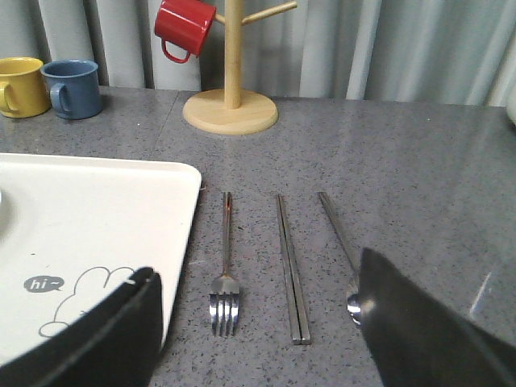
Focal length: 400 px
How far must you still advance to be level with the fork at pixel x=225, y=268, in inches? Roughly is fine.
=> The fork at pixel x=225, y=268 is 8 inches ahead.
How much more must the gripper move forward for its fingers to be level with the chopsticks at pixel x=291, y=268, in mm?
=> The chopsticks at pixel x=291, y=268 is 217 millimetres ahead.
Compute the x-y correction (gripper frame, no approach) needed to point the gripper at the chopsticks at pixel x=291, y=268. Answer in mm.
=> Move the gripper 28 millimetres right and 129 millimetres down.
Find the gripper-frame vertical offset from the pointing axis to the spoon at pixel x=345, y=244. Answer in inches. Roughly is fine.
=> The TCP, moving up or down in the gripper frame to center on the spoon at pixel x=345, y=244, needs to go 5 inches down.
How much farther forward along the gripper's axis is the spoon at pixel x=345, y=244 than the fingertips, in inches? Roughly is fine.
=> Still 10 inches.
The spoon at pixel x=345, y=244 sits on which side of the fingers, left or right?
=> I'd say right.
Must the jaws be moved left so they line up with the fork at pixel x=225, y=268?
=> yep
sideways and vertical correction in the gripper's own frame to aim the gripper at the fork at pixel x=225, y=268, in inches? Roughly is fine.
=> Aligning the claw with the fork at pixel x=225, y=268 in the end effector's frame takes 1 inch left and 5 inches down.
